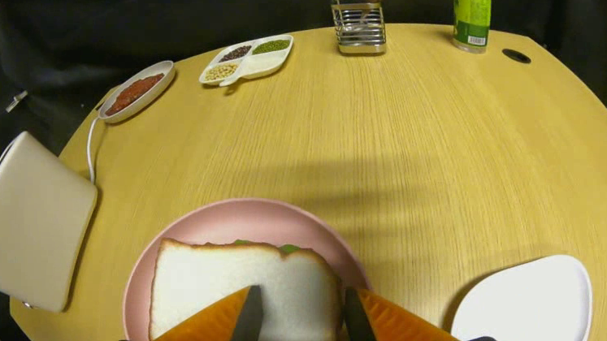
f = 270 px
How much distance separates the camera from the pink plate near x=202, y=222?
20.7 centimeters
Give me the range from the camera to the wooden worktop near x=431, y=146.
23.5 centimeters
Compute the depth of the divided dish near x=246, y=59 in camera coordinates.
40.0 centimeters
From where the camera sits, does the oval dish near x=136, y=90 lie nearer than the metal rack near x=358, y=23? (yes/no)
no
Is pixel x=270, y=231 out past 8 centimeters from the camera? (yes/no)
yes
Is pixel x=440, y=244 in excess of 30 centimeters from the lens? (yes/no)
no
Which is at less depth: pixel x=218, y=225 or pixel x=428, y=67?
pixel x=218, y=225
